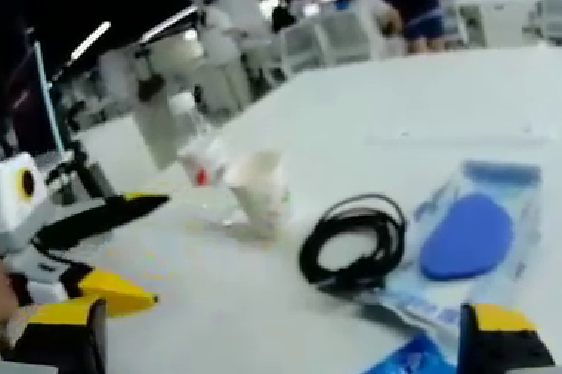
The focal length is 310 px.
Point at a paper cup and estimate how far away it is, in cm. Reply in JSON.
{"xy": [256, 197], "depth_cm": 32.1}
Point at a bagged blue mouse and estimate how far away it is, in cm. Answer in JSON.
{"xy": [474, 235], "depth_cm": 23.2}
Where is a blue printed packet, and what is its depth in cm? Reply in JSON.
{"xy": [428, 302], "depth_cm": 19.4}
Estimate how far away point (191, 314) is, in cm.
28.3
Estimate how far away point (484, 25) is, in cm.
223.6
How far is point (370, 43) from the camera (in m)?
2.349
